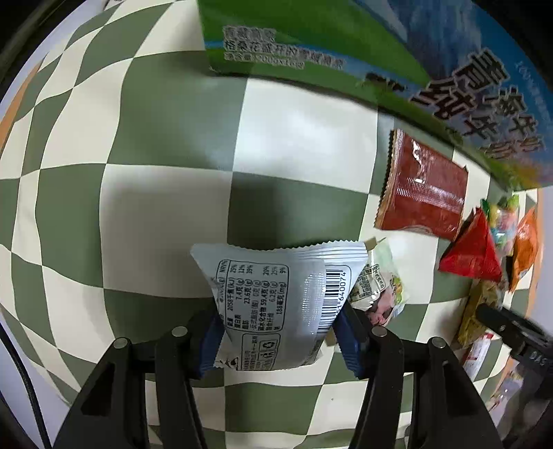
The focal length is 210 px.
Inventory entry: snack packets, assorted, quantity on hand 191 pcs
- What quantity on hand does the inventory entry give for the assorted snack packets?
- 191 pcs
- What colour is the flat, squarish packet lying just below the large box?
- It is dark red.
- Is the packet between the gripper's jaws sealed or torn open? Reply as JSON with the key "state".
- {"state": "sealed"}
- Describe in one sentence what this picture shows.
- A black gripper is around a white and silver printed packet on a green and white checkered surface, with several small colourful wrapped items to the right and a green and blue box at the top.
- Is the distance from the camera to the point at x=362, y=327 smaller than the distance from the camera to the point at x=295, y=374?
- yep
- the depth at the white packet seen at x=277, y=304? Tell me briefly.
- 8.6 cm from the camera.
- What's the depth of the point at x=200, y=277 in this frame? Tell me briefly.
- Close to 12.0 cm.
